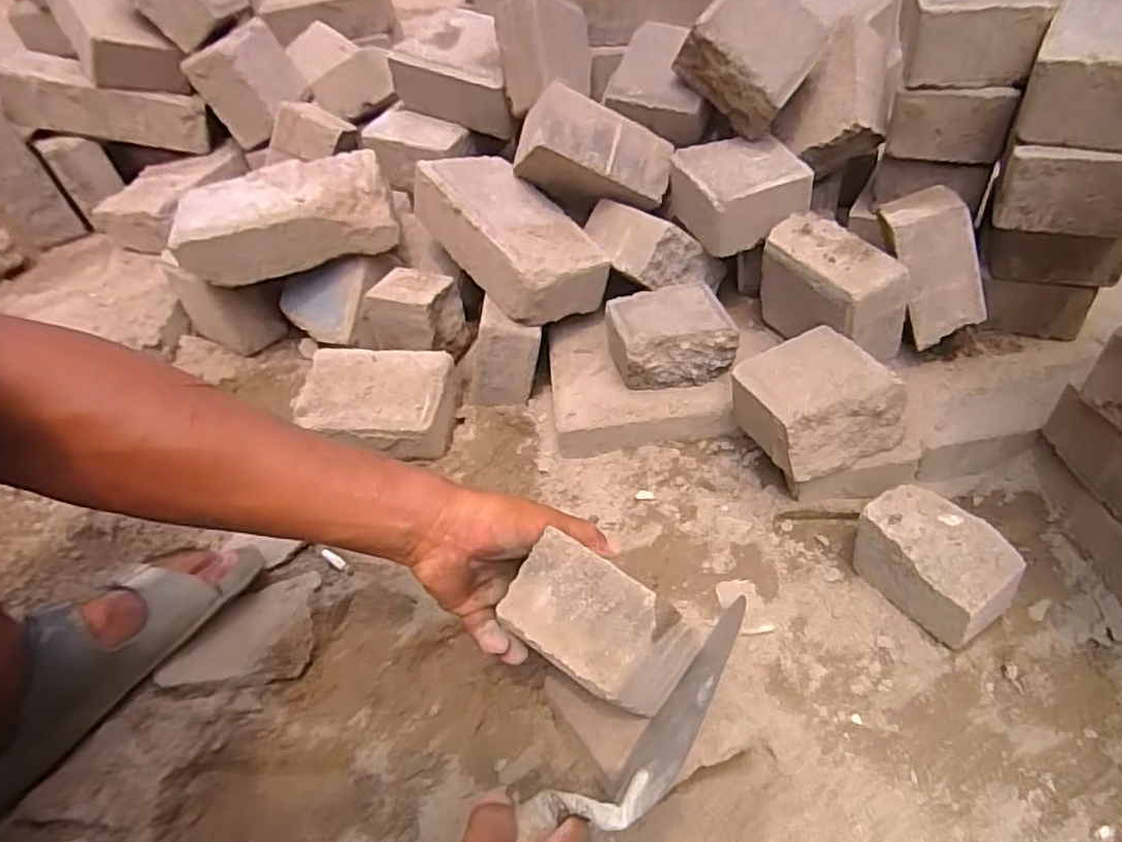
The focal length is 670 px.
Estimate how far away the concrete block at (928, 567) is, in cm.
52.8
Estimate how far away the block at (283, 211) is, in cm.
69.8
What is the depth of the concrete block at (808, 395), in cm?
58.2
